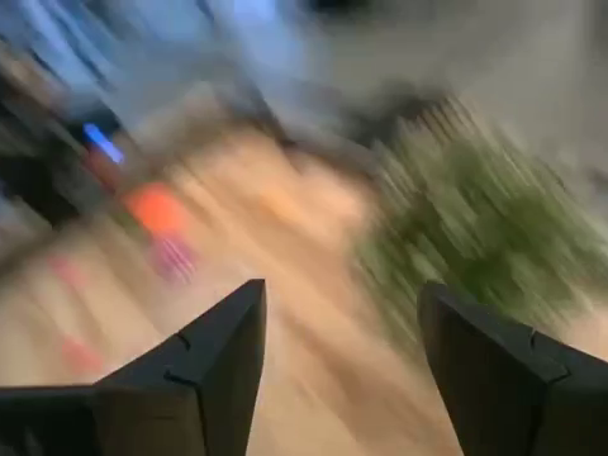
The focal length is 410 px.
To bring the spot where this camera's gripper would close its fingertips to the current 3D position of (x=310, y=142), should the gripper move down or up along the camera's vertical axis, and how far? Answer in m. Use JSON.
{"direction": "up", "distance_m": 0.160}

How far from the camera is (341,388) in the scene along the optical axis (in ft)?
1.307

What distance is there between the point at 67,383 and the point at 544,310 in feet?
1.625

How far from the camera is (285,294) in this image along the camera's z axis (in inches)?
19.33

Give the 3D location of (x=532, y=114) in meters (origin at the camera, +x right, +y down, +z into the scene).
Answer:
(0.906, -0.449, 1.608)

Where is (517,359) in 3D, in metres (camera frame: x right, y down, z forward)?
(0.034, 0.021, 0.065)

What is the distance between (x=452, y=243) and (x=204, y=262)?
37.8cm

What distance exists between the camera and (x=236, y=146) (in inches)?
29.25

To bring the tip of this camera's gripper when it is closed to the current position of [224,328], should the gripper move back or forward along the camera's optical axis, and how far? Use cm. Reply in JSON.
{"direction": "back", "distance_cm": 3.2}

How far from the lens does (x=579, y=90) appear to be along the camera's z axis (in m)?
1.636

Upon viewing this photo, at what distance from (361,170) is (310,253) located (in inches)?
6.51

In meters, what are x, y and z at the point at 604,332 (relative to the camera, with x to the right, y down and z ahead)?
(0.279, 0.097, 0.373)

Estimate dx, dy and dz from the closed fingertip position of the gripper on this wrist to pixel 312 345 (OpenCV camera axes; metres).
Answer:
(-0.004, 0.105, 0.328)

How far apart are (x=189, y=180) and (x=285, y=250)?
259 mm

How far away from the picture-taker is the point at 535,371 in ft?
0.201

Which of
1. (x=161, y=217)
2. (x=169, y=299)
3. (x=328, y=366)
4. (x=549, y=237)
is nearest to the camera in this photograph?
(x=549, y=237)

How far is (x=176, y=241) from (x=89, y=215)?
0.205 meters

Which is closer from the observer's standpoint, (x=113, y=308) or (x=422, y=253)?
(x=422, y=253)

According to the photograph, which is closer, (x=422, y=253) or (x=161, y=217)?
(x=422, y=253)

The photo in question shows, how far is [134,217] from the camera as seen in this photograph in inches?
26.24

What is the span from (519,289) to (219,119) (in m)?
0.686

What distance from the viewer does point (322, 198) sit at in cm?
59.1

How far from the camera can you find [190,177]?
70.7 centimetres

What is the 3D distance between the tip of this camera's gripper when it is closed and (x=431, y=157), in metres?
0.199

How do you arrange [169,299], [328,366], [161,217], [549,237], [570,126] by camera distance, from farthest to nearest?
[570,126] > [161,217] > [169,299] > [328,366] > [549,237]

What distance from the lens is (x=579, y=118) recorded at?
1531 mm
